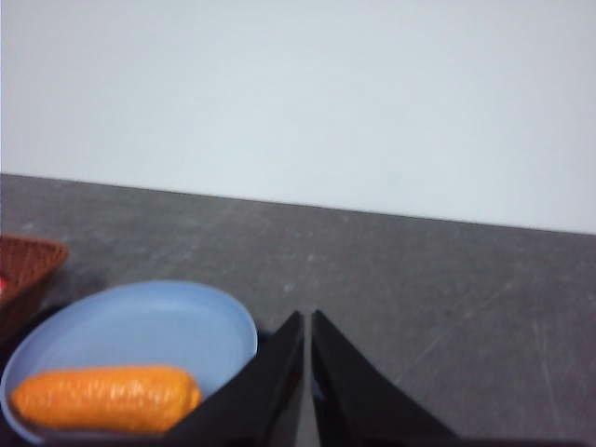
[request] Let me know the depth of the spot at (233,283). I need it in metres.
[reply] 0.524m
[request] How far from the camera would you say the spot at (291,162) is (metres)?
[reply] 0.743m
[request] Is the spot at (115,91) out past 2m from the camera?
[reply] no
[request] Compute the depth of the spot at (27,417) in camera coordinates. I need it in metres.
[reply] 0.301m
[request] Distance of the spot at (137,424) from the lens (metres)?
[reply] 0.298m
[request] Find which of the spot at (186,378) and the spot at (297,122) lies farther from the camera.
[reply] the spot at (297,122)
